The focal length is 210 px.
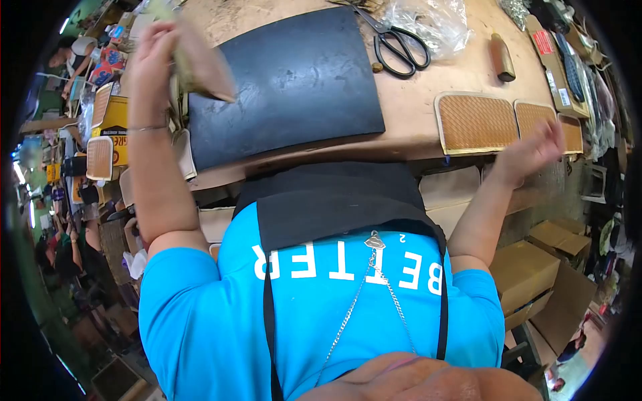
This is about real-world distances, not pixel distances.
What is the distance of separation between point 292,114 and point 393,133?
186 mm

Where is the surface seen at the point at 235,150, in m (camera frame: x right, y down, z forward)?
(-0.187, -0.096, 0.384)

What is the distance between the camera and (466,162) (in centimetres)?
53.0

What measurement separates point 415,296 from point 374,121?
278mm

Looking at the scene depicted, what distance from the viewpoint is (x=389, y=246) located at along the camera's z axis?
8.52 inches

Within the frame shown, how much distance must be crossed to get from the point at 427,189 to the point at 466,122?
0.263m

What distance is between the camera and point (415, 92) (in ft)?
1.074

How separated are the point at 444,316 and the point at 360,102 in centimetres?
34.2

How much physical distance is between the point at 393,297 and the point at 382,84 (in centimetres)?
35.3

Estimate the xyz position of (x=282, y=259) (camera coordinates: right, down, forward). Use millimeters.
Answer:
(-43, 61, 194)

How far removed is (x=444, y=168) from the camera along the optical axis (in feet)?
1.799

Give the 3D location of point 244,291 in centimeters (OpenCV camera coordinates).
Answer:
(-7.5, 8.6, 16.5)

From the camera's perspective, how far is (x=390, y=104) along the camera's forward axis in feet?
1.108

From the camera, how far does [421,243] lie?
223 millimetres

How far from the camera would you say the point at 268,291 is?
167mm

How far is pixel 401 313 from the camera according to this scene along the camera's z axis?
17.9 centimetres

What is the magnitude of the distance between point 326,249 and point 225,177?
35.0cm

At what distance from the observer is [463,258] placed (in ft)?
1.057
